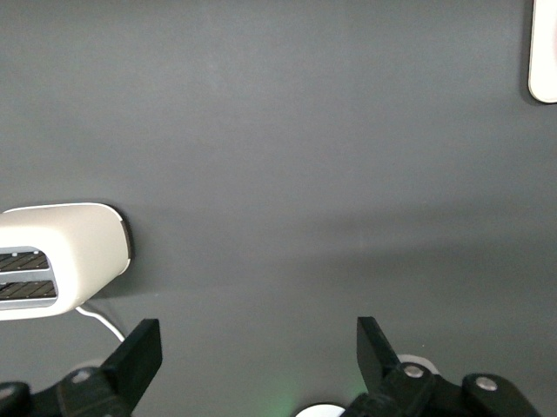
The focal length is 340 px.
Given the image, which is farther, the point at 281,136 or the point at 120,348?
the point at 281,136

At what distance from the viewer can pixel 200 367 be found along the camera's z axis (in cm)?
65.8

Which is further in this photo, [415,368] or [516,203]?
[516,203]

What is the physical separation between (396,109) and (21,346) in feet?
2.715

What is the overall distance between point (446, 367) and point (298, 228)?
39.5 centimetres

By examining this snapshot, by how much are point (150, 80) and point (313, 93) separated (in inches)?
10.27

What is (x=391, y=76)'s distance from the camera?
522 mm

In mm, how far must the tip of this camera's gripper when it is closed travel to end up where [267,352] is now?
523

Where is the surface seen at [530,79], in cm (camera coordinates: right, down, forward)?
(38.1, -20.3, 51.1)

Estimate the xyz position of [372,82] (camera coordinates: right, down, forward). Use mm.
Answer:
(143, -204, 525)

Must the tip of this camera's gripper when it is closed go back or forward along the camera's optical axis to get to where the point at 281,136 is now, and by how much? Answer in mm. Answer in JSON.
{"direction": "forward", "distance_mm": 385}

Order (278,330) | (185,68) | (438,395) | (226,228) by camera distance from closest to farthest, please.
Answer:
(438,395)
(185,68)
(226,228)
(278,330)

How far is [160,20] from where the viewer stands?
51.5cm

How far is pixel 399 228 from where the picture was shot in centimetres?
57.7

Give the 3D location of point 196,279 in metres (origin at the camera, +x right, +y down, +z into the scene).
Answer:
(-0.155, 0.123, 0.614)

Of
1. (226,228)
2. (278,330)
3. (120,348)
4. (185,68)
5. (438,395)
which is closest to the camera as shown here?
(438,395)

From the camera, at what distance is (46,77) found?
0.541m

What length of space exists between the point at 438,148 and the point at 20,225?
632 mm

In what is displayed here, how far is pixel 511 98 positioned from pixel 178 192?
557 mm

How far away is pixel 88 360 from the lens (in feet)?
2.179

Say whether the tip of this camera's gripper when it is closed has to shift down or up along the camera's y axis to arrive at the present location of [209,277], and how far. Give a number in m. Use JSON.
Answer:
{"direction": "down", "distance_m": 0.057}

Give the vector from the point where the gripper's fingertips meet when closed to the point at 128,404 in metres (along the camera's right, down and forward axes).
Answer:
(-0.046, 0.009, -0.041)

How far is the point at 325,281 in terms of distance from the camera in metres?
0.606

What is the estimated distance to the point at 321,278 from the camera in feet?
1.983

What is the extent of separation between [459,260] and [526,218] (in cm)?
12.8

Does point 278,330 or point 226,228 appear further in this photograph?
point 278,330

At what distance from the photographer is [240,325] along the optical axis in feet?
2.076
